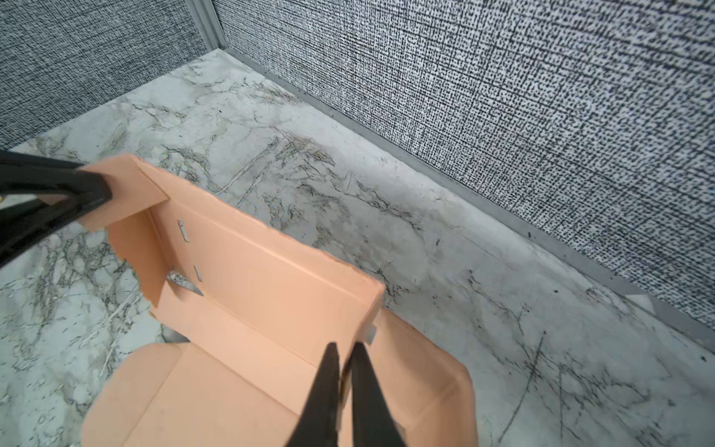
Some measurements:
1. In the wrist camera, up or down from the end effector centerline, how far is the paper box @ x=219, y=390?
0.131 metres down
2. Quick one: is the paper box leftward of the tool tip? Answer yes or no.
Yes
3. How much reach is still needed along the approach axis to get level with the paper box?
0.066 metres
